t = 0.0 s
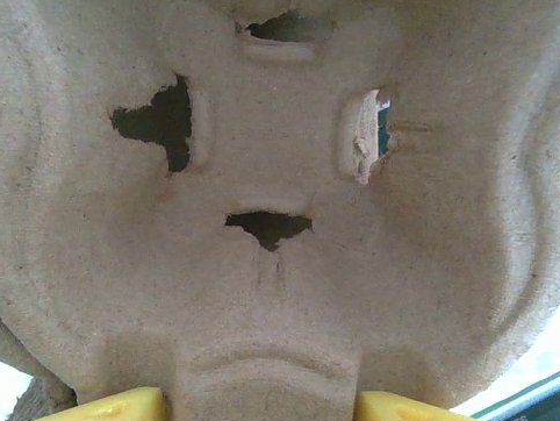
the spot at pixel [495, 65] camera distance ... 3.3 in
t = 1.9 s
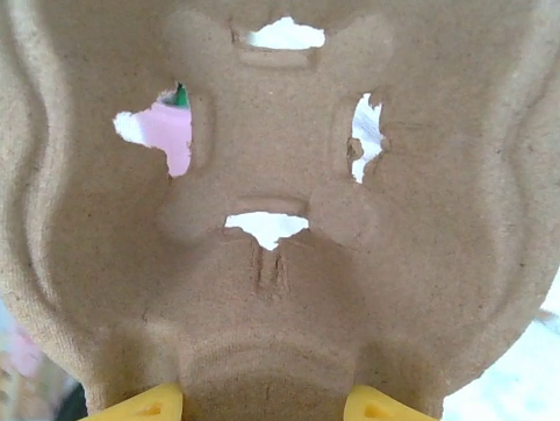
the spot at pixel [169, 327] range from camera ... 3.7 in
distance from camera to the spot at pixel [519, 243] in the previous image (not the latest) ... 3.3 in
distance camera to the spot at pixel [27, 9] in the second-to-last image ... 2.9 in
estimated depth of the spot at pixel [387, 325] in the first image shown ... 3.7 in
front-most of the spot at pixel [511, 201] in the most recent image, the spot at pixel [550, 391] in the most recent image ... the spot at pixel [511, 201] in the most recent image
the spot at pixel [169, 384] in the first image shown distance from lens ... 3.4 in
